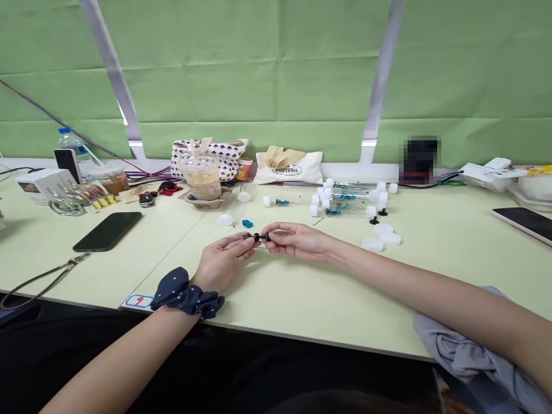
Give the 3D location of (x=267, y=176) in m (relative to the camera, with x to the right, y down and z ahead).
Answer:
(-0.026, -0.122, 0.749)

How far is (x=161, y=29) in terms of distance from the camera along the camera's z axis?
600mm

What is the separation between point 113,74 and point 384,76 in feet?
2.584

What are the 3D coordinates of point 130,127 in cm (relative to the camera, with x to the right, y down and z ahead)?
(-50.0, -36.0, 82.9)

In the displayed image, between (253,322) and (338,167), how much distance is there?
589 mm

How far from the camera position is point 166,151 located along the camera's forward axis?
0.797 m

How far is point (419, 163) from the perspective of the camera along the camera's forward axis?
0.714 m

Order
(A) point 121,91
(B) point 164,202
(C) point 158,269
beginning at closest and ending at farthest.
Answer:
1. (C) point 158,269
2. (B) point 164,202
3. (A) point 121,91

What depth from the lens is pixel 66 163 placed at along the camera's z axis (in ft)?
2.658

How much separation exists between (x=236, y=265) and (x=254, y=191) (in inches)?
13.82

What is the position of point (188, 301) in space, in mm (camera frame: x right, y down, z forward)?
(-108, 153, 312)

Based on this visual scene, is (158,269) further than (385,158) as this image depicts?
No

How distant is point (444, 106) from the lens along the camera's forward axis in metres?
0.608

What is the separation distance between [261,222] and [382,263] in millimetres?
284

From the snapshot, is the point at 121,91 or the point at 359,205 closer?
the point at 359,205

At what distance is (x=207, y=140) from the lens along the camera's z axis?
27.46 inches

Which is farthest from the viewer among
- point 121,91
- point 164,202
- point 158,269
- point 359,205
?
point 121,91

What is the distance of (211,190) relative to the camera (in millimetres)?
598

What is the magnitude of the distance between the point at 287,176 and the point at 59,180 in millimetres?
663

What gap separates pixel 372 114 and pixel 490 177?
0.354m

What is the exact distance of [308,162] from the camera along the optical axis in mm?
739

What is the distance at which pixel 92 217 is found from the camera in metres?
0.641
